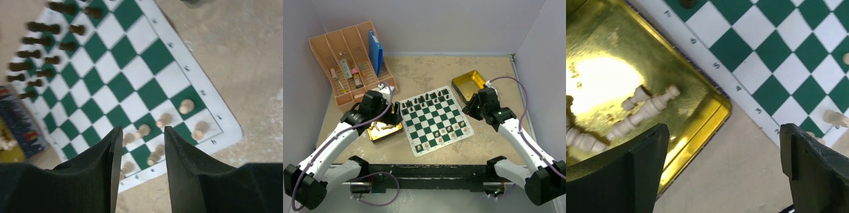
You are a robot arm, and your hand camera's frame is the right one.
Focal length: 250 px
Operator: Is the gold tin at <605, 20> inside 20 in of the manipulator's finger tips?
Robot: Yes
